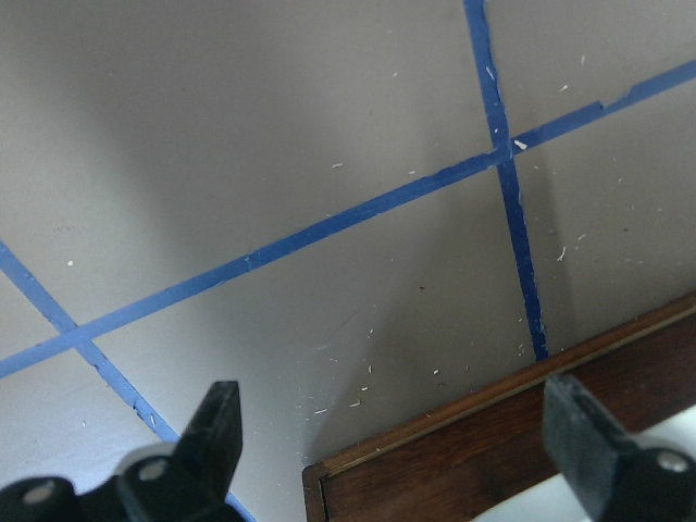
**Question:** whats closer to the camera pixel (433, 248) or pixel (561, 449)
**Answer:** Pixel (561, 449).

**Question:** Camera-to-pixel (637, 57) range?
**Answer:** 246 mm.

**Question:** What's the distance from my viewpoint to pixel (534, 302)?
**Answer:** 317 mm.

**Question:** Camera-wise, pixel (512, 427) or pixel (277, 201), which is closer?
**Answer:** Pixel (277, 201).

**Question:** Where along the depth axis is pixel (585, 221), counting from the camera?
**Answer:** 292 mm.

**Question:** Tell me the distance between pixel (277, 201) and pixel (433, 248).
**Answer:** 89 mm.

